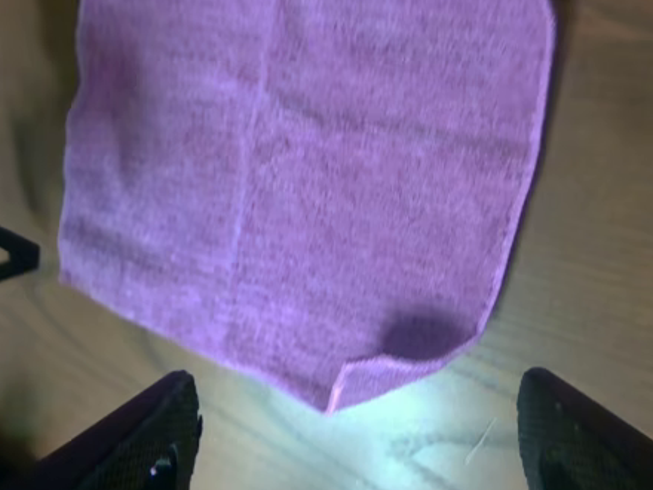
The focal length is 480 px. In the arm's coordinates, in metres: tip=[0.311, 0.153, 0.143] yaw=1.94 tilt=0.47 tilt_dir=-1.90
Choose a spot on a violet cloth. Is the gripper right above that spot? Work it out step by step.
Violet cloth: at (307, 113)
Going straight down, the gripper lands at: (467, 264)
Offset right in the picture ≈ -0.085 m
Offset up in the picture ≈ 0.076 m
Picture right, in the arm's axes = (cos(yaw), sin(yaw)) = (cos(1.94), sin(1.94)) = (-0.361, 0.933)
Picture up, in the arm's axes = (-sin(yaw), cos(yaw)) = (-0.933, -0.361)
Move = offset right × picture right + offset up × picture up = -0.085 × (-0.361, 0.933) + 0.076 × (-0.933, -0.361) = (-0.040, -0.107) m
Goal = tip + move = (0.311, 0.153) + (-0.040, -0.107) = (0.271, 0.046) m
Distance to move = √((-0.040)² + (-0.107)²) = 0.114 m
Lined up (within 0.02 m)? 0.114 ≥ 0.02, so no
